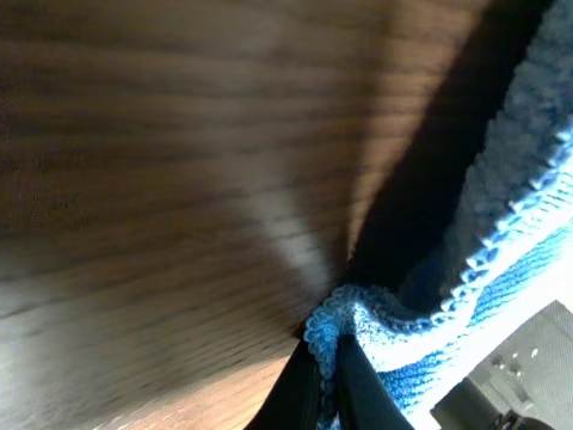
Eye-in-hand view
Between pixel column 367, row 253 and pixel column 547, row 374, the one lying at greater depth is pixel column 547, row 374.
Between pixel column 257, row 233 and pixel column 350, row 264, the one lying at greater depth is pixel column 350, row 264.
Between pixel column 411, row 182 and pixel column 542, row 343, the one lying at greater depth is pixel column 542, row 343.
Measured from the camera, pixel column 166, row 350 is 6.5 cm away.
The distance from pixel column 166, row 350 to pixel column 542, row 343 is 242.3 cm.
